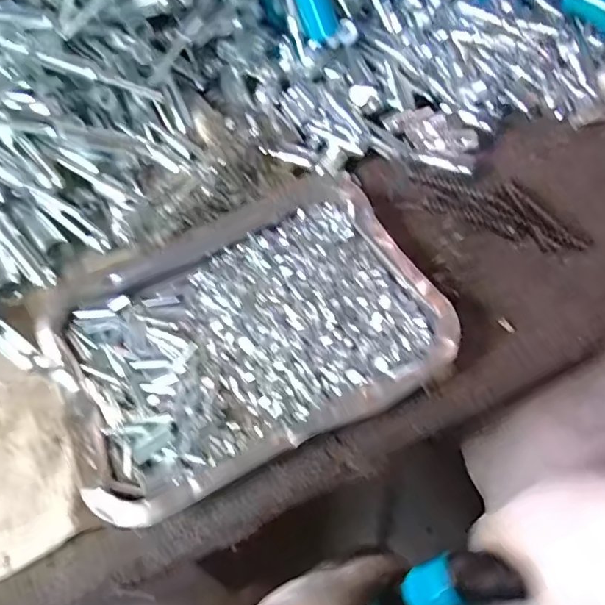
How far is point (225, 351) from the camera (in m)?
0.357
